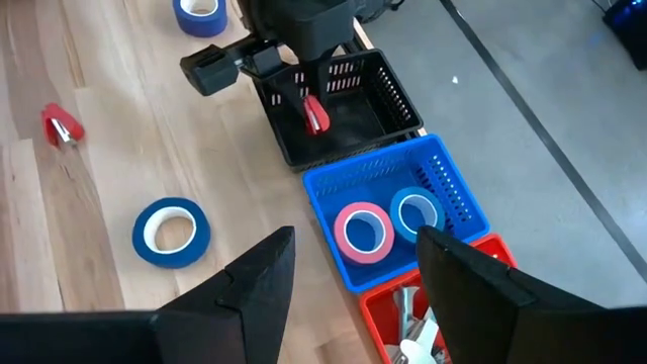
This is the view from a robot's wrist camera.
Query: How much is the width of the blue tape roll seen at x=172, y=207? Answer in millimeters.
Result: 64 mm
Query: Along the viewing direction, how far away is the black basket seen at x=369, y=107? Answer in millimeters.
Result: 405 mm
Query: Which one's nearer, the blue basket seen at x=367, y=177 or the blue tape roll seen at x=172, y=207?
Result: the blue tape roll
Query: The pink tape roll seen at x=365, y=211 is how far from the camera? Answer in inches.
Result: 12.8 in
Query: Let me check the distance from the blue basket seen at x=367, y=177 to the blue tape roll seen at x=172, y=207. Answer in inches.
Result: 7.7 in
